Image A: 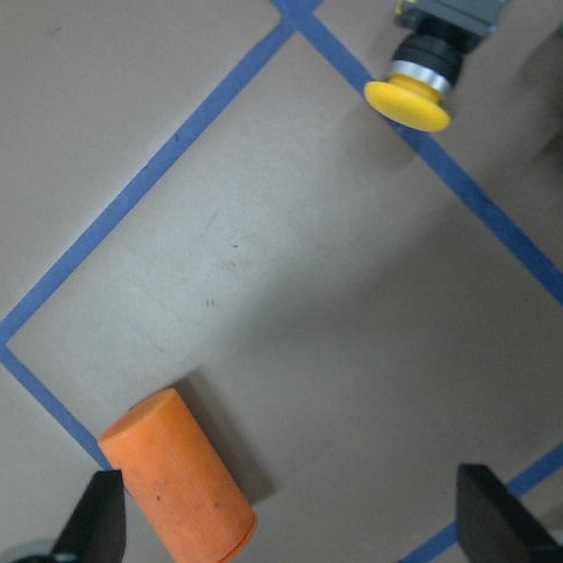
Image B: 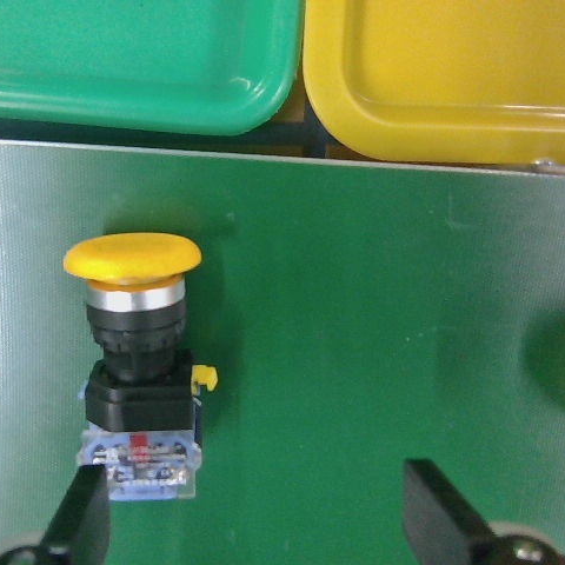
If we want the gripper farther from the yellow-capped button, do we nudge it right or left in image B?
right

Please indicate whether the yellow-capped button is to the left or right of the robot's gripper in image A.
right

